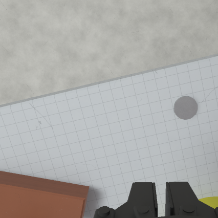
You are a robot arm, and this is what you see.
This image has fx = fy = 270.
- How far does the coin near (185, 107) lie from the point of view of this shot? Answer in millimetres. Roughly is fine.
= 246
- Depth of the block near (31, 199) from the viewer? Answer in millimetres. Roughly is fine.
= 254
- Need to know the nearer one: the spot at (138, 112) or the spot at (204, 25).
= spot at (138, 112)
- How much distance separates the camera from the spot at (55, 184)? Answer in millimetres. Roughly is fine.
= 265
